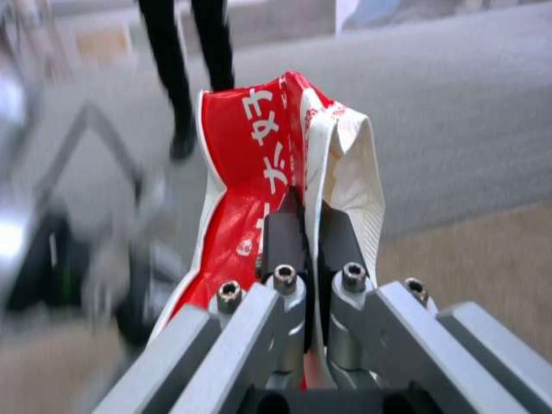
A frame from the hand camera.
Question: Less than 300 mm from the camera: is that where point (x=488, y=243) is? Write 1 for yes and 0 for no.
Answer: 0

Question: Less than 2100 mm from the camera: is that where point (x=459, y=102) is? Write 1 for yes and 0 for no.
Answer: 1

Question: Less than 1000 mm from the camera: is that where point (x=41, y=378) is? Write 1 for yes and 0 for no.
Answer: 1

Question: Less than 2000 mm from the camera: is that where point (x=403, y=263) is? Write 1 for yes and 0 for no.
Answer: 1

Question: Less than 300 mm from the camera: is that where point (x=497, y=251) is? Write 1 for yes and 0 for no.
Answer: 0

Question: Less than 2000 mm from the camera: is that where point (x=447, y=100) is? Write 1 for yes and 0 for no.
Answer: 1

